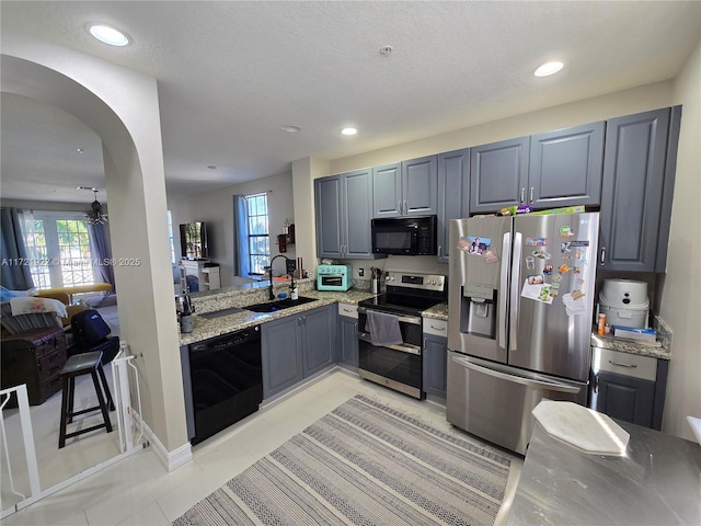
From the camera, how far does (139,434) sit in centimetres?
232

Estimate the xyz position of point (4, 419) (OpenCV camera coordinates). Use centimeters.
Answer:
(-326, 147, 265)

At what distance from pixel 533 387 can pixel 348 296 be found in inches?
77.9

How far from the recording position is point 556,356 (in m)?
1.84

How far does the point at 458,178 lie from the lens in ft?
8.48

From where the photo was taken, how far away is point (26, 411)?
168cm

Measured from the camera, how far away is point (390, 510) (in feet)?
5.51

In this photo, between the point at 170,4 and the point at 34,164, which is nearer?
the point at 170,4

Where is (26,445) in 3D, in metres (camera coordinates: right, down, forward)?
(-1.94, 1.09, 1.68)

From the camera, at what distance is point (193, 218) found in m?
6.77

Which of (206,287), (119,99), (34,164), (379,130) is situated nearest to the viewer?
(119,99)

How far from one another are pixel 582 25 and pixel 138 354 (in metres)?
3.47

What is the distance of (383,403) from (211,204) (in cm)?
554

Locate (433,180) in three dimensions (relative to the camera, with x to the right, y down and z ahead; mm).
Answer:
(807, -807, 2744)

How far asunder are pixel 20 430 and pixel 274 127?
11.4ft

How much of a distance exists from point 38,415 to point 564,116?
5.34 metres

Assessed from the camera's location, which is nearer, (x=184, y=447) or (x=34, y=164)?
(x=184, y=447)

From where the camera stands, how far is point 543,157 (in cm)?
215

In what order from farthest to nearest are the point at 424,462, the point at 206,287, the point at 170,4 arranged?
the point at 206,287 → the point at 424,462 → the point at 170,4

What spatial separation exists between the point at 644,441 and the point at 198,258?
23.6 feet

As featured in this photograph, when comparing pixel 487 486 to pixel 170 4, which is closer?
pixel 170 4

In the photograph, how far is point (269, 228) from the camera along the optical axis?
16.8 ft

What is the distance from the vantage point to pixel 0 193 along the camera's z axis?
5340mm
